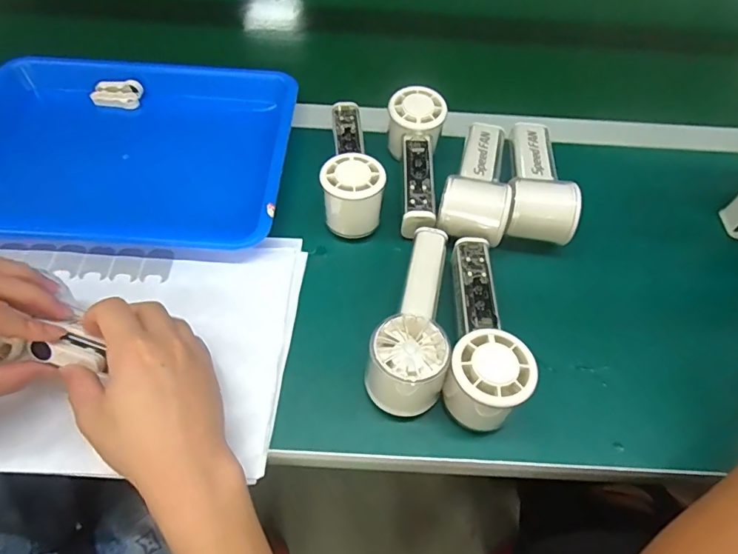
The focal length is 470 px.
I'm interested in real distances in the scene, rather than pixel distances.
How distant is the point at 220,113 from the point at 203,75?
0.151 feet

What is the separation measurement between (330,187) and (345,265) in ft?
0.246

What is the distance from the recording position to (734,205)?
454 mm

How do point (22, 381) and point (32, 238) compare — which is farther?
point (32, 238)

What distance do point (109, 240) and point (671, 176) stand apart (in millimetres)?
565

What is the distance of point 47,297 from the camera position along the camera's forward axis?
12.98 inches

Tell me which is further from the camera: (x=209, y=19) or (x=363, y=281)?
(x=209, y=19)

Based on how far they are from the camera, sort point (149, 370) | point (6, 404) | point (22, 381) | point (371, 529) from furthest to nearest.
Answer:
point (371, 529)
point (6, 404)
point (22, 381)
point (149, 370)

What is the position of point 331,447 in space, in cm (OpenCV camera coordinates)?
(-2.7, 12.6, 34.3)

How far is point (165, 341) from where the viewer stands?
0.964 feet

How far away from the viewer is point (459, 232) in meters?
0.419

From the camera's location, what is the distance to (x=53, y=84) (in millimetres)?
523

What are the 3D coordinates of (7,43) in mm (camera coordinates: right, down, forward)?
(-564, -364, 726)

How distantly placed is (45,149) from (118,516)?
0.408 metres

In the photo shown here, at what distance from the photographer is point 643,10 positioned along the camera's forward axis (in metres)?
0.790

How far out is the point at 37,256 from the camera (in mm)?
418

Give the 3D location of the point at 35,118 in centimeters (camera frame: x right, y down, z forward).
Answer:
(-36.9, -17.5, 51.4)

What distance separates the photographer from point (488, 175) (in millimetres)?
446

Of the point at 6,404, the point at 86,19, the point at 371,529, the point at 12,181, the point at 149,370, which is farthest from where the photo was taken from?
the point at 371,529

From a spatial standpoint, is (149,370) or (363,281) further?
(363,281)

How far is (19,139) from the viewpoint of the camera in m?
0.519

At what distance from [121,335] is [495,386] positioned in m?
0.241

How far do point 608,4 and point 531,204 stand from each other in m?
0.607
